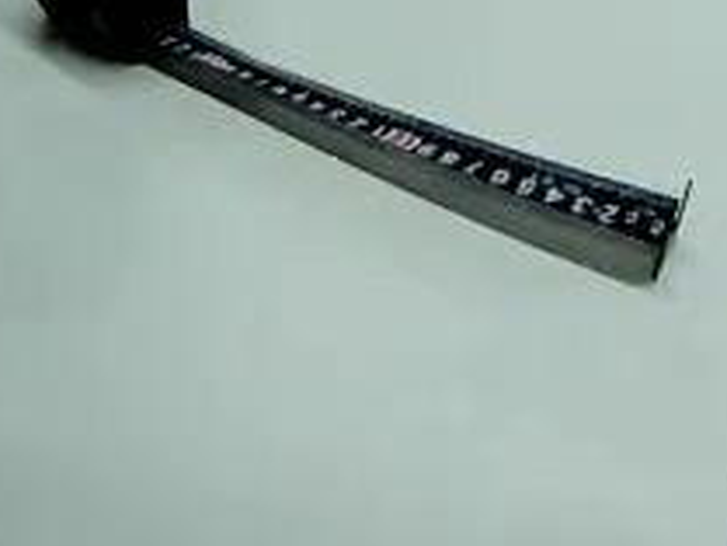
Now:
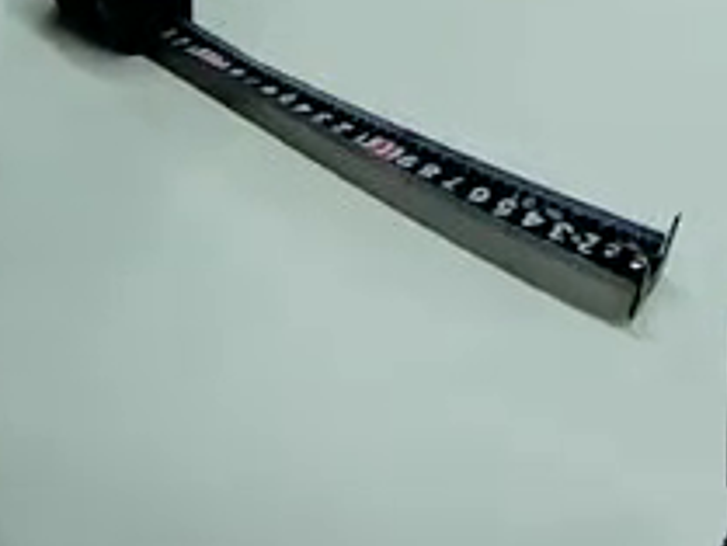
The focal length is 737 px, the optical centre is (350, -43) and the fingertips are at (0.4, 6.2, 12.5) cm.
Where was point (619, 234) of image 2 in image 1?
[635, 202]
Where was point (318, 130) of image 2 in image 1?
[332, 126]
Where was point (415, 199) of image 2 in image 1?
[433, 184]
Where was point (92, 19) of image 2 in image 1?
[87, 30]
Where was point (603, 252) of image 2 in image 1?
[623, 220]
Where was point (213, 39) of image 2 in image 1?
[215, 44]
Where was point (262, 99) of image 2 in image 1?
[272, 99]
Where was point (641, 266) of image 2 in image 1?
[661, 230]
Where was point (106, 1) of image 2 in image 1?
[101, 12]
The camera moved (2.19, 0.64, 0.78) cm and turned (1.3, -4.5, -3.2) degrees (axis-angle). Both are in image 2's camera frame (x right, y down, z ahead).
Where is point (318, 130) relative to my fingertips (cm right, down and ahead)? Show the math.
Match in image 1: (332, 126)
Lens distortion: small
Corrected for the turn = (332, 126) rotated by (-1.3, 4.5, 3.2) degrees = (380, 144)
Disparity in x = 380 - 318 = 62 px
Pixels from centre = 380 - 350 = 30 px
Depth = (focal length · move right - pixels from centre · move ahead) / disparity = (737 · 2.19 - 30 · 0.78) / 62 = (1614.03 - 23.4) / 62 = 1590.63 / 62 = 25.7 cm
Right of the camera = (x - centre x) · depth / focal length = (318 - 350) · 25.7 / 737 = -1.1 cm
Down from the camera = (y - centre y) · depth / focal length = (130 - (-43)) · 25.7 / 737 = 6.0 cm
Offset = (right, down, depth) - fingertips = (-1.1, 6.0, 25.7) - (0.4, 6.2, 12.5) = (-1.5, -0.2, 13.2) cm
Is that point where the fingertips would close? no
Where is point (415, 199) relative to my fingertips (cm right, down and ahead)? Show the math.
Match in image 1: (433, 184)
Lens distortion: small
Corrected for the turn = (433, 184) rotated by (-1.3, 4.5, 3.2) degrees = (479, 211)
Disparity in x = 479 - 415 = 64 px
Pixels from centre = 479 - 350 = 129 px
Depth = (focal length · move right - pixels from centre · move ahead) / disparity = (737 · 2.19 - 129 · 0.78) / 64 = (1614.03 - 100.62) / 64 = 1513.41 / 64 = 23.6 cm
Right of the camera ≈ 2.2 cm
Down from the camera ≈ 8.1 cm
Offset = (right, down, depth) - fingertips = (2.2, 8.1, 23.6) - (0.4, 6.2, 12.5) = (1.8, 1.9, 11.1) cm
Is that point where the fingertips would close? no
